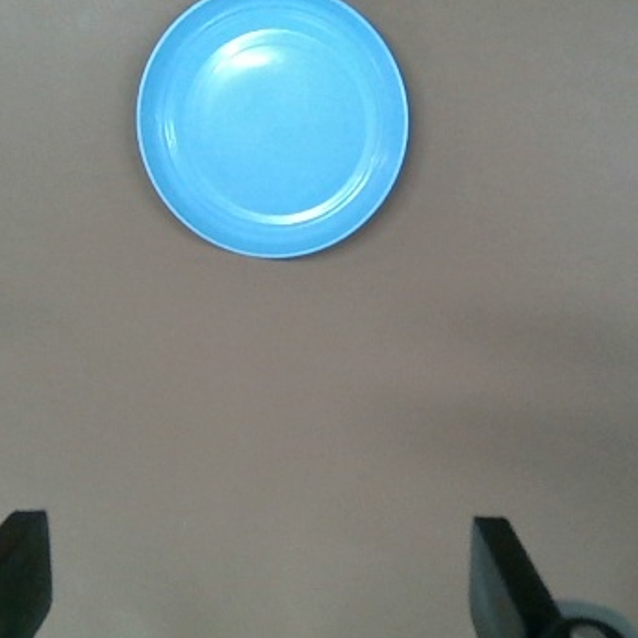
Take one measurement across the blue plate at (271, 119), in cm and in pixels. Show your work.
True size ≈ 20.3 cm
Opposite edges: (136, 120), (410, 120)
Size in the image = 410 - 136 = 274 px
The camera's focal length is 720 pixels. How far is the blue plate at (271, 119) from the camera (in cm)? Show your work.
Depth = focal length · true size / size in the image = 720 · 20.3 / 274 = 53.3 cm
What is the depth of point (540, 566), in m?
0.62
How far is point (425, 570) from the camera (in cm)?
62.2
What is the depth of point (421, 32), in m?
0.53
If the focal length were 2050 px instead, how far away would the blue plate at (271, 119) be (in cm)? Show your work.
Depth = focal length · true size / size in the image = 2050 · 20.3 / 274 = 151.9 cm
